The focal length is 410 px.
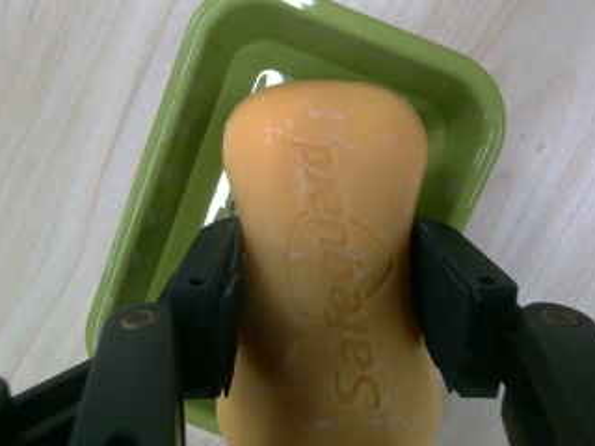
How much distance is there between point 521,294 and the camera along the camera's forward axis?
15.1 centimetres

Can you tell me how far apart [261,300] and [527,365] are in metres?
0.05

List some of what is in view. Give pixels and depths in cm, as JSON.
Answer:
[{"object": "orange bar", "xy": [330, 279], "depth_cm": 7.9}, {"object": "green soap dish", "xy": [173, 177], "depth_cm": 12.3}]

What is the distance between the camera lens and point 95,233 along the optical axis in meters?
0.15

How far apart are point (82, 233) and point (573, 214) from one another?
18.1 cm

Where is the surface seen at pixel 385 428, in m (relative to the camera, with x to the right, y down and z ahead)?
(0.017, 0.040, 0.079)

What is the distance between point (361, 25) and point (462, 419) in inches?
5.76

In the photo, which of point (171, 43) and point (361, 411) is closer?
point (361, 411)

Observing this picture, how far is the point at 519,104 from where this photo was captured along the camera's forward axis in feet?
0.47

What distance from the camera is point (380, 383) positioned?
80mm

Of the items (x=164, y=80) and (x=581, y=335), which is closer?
(x=581, y=335)

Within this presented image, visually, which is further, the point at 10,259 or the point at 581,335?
the point at 10,259

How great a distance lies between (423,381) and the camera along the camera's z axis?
8.5 cm

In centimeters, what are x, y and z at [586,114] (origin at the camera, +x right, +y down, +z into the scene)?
(10.2, -3.8, 14.4)

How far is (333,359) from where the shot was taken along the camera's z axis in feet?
0.26

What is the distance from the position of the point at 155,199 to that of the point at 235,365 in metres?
0.06

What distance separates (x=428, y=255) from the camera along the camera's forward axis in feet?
0.28

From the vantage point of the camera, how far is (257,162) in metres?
0.08
